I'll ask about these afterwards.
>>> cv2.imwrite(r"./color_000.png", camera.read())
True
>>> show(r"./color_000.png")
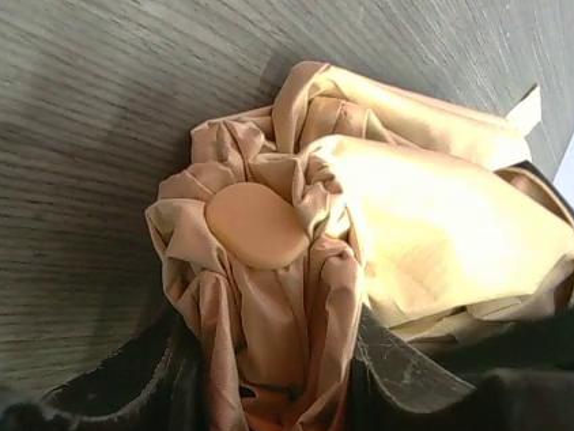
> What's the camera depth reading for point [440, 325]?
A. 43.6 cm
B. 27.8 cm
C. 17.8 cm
C. 17.8 cm
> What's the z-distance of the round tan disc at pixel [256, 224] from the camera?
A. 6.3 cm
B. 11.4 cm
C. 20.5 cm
B. 11.4 cm
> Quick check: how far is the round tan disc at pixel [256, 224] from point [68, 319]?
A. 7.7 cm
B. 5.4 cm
B. 5.4 cm
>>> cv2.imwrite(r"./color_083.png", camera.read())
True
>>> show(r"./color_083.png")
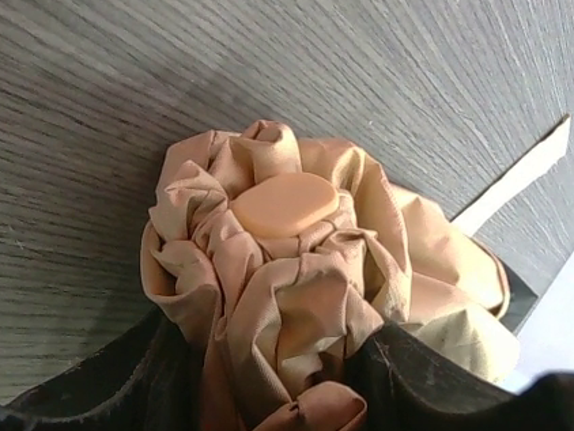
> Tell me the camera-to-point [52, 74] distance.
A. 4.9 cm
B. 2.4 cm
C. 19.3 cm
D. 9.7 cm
D. 9.7 cm
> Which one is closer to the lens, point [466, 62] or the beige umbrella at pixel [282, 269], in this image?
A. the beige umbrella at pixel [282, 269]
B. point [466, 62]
A. the beige umbrella at pixel [282, 269]
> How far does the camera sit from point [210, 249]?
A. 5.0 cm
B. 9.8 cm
B. 9.8 cm
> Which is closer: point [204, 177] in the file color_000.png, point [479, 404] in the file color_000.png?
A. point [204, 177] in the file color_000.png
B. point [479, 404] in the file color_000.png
B. point [479, 404] in the file color_000.png
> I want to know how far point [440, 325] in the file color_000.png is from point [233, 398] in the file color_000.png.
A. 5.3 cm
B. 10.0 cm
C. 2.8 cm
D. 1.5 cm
B. 10.0 cm
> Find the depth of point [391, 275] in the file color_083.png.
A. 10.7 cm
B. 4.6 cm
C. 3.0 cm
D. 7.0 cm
A. 10.7 cm
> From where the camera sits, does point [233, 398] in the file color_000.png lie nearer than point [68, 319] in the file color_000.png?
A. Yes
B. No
A. Yes
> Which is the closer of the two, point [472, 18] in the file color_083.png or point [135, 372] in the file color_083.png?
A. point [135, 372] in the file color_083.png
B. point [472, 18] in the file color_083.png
A. point [135, 372] in the file color_083.png
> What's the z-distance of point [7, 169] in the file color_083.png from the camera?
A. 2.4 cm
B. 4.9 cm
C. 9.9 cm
C. 9.9 cm
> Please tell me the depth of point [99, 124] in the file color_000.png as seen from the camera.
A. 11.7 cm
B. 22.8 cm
A. 11.7 cm
